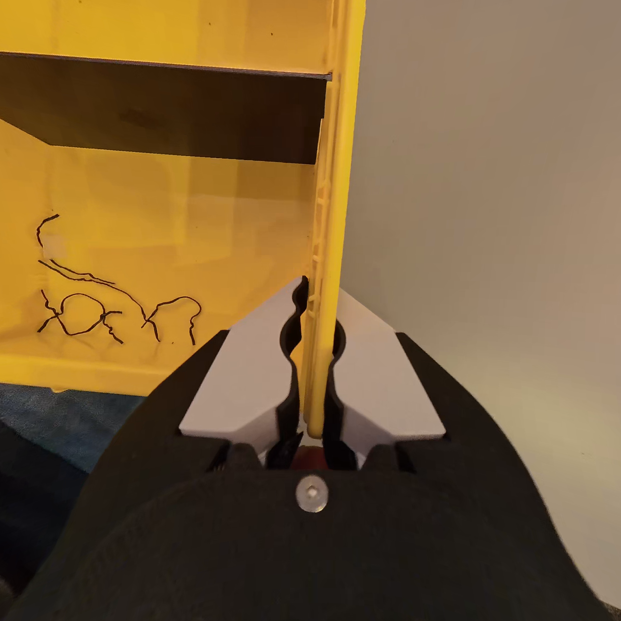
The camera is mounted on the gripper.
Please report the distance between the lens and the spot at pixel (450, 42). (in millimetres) Looks like 176 mm.
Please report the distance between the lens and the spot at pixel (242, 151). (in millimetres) Looks like 163 mm.
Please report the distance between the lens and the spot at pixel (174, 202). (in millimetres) Looks like 177 mm.
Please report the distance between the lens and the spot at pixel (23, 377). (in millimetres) Looks like 138 mm.
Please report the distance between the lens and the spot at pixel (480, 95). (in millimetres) Looks like 177 mm.
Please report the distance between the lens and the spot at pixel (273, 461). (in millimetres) Looks like 172 mm.
